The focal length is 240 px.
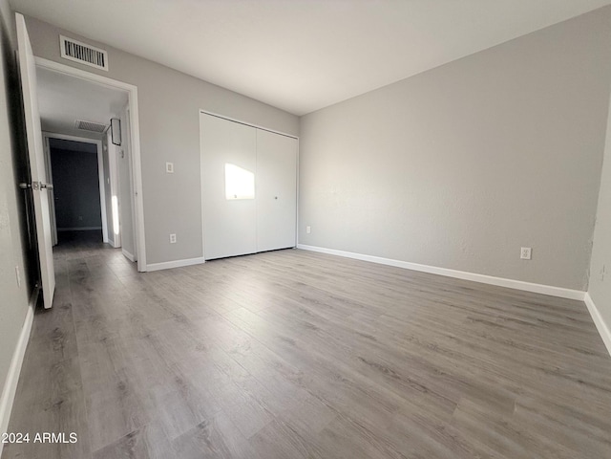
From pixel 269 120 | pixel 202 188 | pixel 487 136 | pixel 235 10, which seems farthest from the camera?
pixel 269 120

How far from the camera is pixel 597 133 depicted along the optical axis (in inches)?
79.5

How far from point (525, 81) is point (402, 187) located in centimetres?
148

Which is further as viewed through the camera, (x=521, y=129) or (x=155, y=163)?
(x=155, y=163)

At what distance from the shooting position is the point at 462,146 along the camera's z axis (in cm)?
269

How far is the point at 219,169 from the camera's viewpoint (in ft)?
11.4

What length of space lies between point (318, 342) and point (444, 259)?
216 cm

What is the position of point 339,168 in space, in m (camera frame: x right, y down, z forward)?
(0.55, -0.98, 3.91)

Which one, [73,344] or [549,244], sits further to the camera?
[549,244]

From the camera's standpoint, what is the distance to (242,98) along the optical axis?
3.63 m

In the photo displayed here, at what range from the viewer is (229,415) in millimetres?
936

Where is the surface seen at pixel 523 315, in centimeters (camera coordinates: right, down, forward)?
(168, 66, 186)

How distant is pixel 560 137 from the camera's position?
2.16m

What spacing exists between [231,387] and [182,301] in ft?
3.90

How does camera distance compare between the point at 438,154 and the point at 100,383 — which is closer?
the point at 100,383

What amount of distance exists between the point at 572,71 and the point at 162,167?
164 inches

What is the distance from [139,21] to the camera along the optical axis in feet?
7.05

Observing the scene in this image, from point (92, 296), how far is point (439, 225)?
3.61 m

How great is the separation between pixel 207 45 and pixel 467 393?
11.2 feet

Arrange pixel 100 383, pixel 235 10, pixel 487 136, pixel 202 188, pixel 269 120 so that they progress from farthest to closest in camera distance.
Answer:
1. pixel 269 120
2. pixel 202 188
3. pixel 487 136
4. pixel 235 10
5. pixel 100 383

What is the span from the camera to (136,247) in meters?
3.03

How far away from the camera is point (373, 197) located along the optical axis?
11.5 feet

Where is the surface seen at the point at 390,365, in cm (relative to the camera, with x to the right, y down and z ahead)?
(44, 70, 125)
